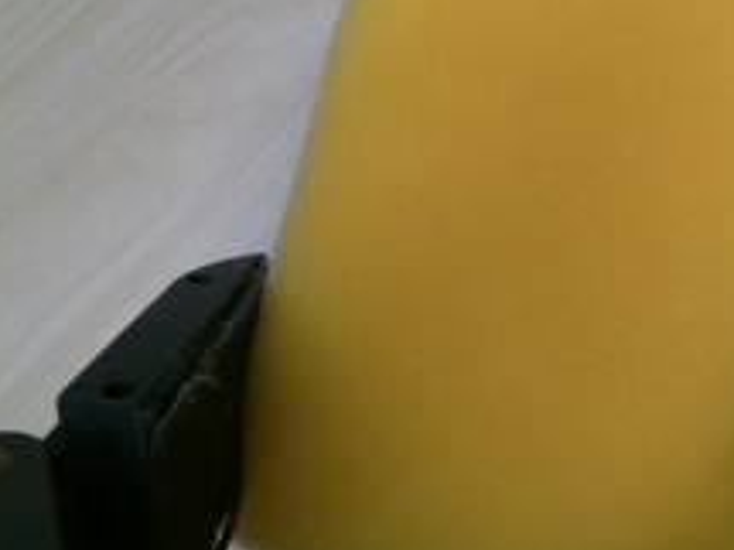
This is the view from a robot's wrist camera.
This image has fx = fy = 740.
Could you tell me how far apart the yellow sponge at <578, 251> and the surface at <124, 421> really are? Use m. 0.048 m
What's the camera depth reading for the yellow sponge at <578, 251>? Use m. 0.080 m
As seen in the photo, which lies farther from the camera: the surface at <151, 175> or the surface at <558, 162>? the surface at <151, 175>
More than 0.06 m between the camera and the surface at <442, 29>? yes
